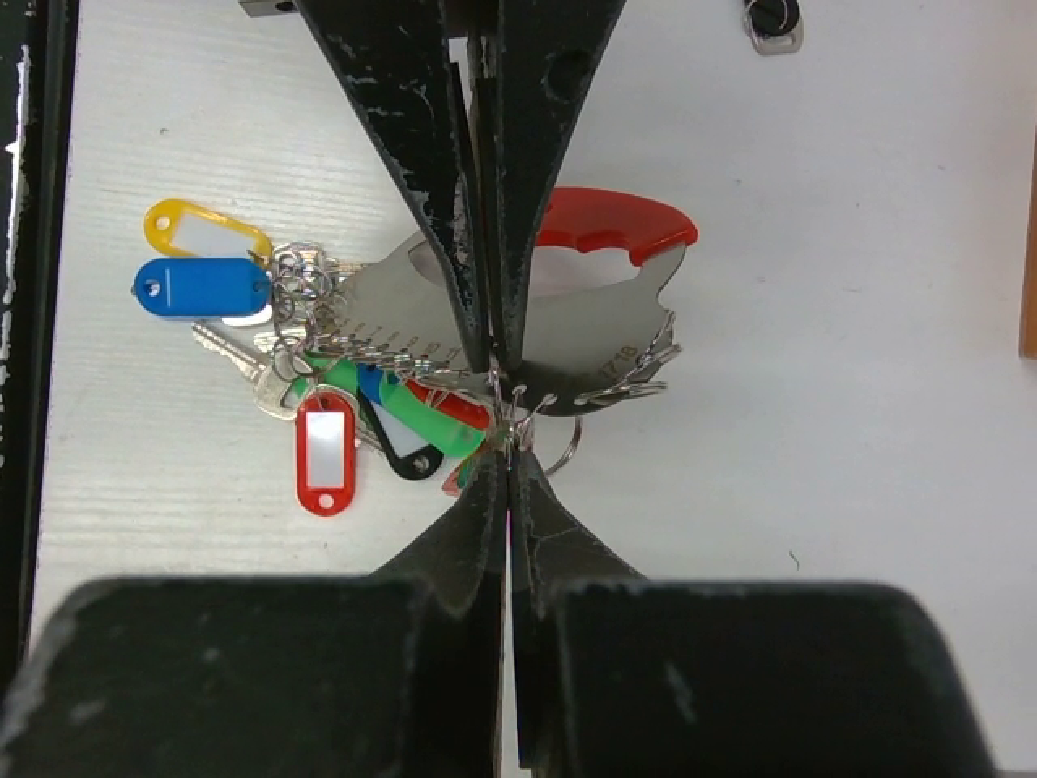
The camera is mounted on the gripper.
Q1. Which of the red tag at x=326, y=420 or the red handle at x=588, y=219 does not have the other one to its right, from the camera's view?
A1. The red handle.

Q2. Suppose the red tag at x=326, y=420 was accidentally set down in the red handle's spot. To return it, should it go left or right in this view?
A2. Left.

